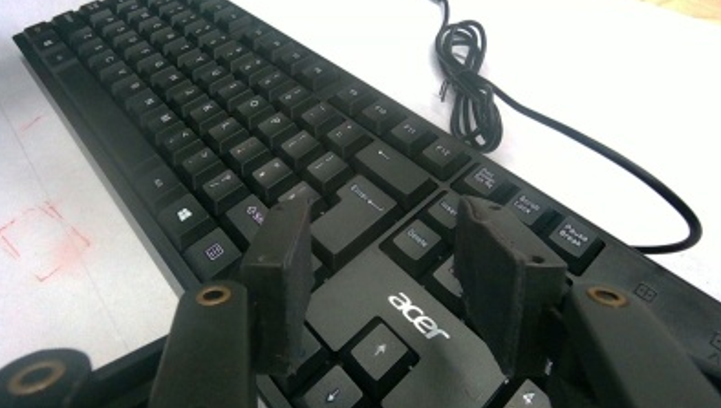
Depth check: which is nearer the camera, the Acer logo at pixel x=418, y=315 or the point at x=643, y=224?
Acer logo at pixel x=418, y=315

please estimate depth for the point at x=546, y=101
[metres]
0.231

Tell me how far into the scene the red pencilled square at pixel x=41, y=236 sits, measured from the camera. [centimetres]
17.5

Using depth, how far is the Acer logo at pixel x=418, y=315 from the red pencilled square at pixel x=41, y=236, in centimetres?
17.1

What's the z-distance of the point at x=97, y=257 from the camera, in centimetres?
16.8

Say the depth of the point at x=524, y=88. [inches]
9.4

